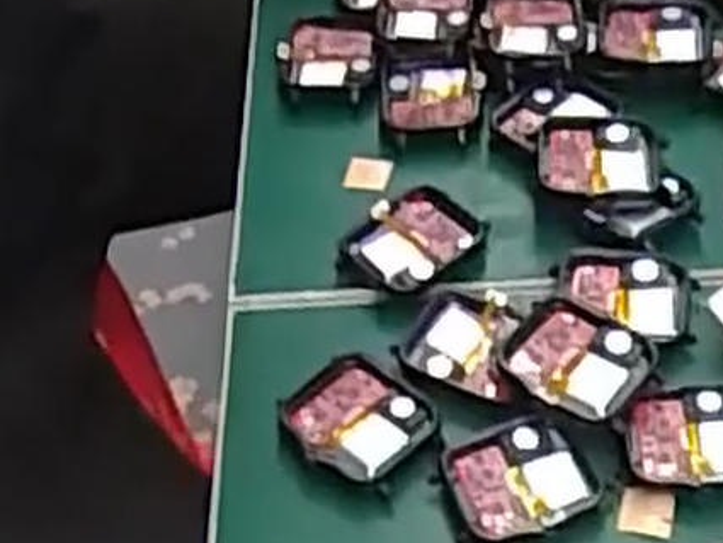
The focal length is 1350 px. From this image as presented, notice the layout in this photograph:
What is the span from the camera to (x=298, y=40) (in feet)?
1.746

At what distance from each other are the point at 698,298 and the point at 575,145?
0.072 meters

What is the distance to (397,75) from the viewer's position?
1.701 ft

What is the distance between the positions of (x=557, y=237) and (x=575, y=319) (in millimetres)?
48

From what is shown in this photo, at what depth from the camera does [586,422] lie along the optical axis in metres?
0.399

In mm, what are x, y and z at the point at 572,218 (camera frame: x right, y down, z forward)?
(72, -18, 458)

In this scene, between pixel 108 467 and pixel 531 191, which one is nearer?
pixel 531 191

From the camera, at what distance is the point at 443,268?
452 millimetres

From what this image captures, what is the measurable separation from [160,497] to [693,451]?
333mm

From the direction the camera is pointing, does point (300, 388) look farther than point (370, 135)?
No

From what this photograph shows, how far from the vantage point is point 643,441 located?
40.0 cm

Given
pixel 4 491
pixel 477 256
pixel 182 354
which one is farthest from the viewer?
pixel 182 354

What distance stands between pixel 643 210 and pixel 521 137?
6.1 centimetres

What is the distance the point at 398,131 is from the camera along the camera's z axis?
496mm

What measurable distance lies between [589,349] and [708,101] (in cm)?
13.3

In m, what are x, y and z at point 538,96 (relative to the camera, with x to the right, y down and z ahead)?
(0.066, -0.065, 0.499)

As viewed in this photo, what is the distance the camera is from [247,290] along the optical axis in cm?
46.2

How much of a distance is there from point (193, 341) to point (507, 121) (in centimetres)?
93.1

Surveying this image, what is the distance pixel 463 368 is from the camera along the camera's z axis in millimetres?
426

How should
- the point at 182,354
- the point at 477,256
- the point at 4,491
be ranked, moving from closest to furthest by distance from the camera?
the point at 477,256, the point at 4,491, the point at 182,354

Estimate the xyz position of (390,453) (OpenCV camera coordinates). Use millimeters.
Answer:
(9, 55, 411)

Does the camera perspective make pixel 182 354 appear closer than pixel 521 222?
No

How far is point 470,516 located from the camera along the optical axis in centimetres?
39.0
